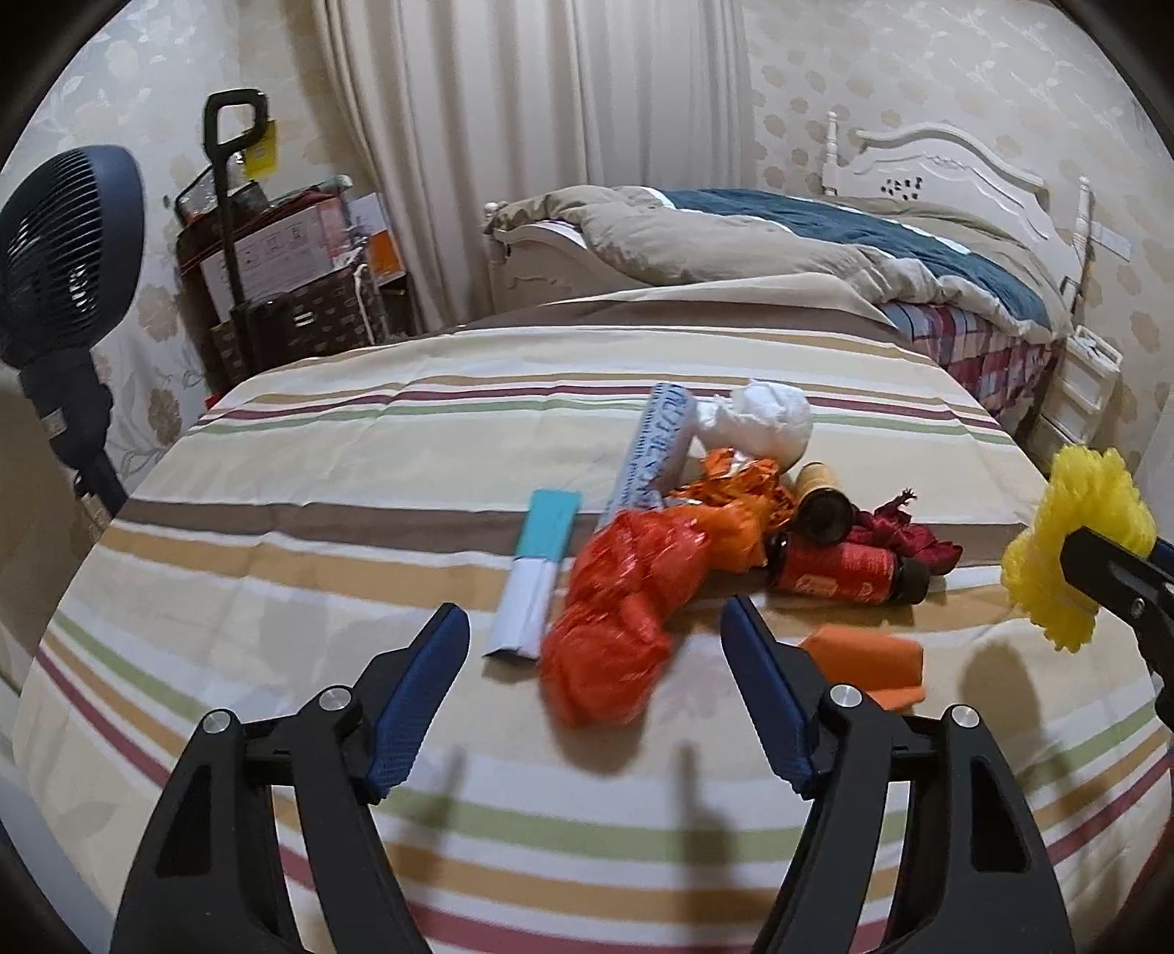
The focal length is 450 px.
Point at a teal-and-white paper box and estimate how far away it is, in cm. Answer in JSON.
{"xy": [539, 563], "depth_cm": 18.3}
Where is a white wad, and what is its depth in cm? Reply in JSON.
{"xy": [767, 420], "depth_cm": 18.2}
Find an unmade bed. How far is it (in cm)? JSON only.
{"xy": [807, 251], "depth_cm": 47.0}
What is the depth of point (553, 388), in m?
0.316
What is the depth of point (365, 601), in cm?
18.4
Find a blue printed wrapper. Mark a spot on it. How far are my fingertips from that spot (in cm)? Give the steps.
Where the fingertips would meet: at (588, 610), depth ≈ 13.1 cm
Blue printed wrapper: at (657, 446), depth ≈ 19.3 cm
Ahead = object depth − fingertip depth = 19.3 − 13.1 = 6.2 cm
Right of the fingertips ≈ 2.9 cm
Down from the fingertips ≈ -5.5 cm
Total distance = √(ahead² + right² + down²) = √(6.2² + 2.9² + (-5.5)²) = 8.8 cm
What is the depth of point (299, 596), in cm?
18.6
